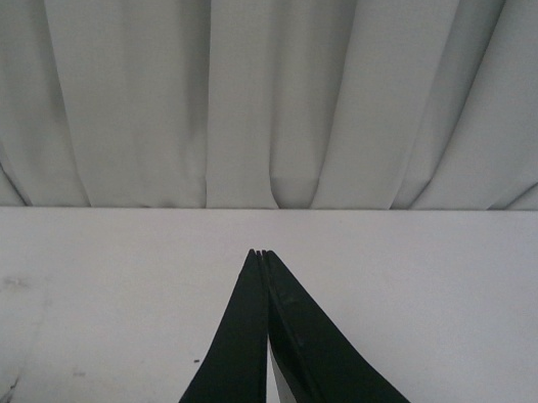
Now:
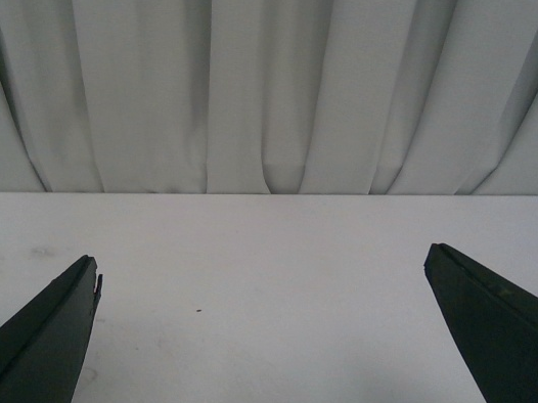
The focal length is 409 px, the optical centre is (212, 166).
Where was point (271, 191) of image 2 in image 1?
[279, 206]
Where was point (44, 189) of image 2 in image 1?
[23, 203]
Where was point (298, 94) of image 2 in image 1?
[313, 98]
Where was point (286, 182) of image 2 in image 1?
[297, 196]
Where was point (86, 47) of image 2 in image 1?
[60, 44]
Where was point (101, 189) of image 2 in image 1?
[87, 203]
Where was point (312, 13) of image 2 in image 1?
[333, 2]
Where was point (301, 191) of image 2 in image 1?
[313, 206]
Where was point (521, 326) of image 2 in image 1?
on the gripper
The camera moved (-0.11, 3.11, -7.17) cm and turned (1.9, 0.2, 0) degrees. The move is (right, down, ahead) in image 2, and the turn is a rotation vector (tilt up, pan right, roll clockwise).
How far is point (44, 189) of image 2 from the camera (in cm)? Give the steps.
Same point in image 1: (23, 203)
Lens distortion: small
Corrected for the turn = (23, 203) rotated by (-1.9, -0.2, 0) degrees = (21, 217)
Disparity in y = 217 - 189 = 28 px
Pixels from centre = 217 - 166 = 51 px
Depth = (focal length * move down - pixels from centre * move ahead) / disparity = (409 * 3.11 - 51 * (-7.17)) / 28 = (1271.99 - (-365.67)) / 28 = 1637.66 / 28 = 58.5 cm
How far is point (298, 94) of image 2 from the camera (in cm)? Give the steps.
Same point in image 1: (313, 98)
Lens distortion: small
Corrected for the turn = (313, 98) rotated by (-1.9, -0.2, 0) degrees = (311, 112)
Disparity in y = 112 - 94 = 18 px
Pixels from centre = 112 - 166 = -54 px
Depth = (focal length * move down - pixels from centre * move ahead) / disparity = (409 * 3.11 - (-54) * (-7.17)) / 18 = (1271.99 - 387.18) / 18 = 884.81 / 18 = 49.2 cm
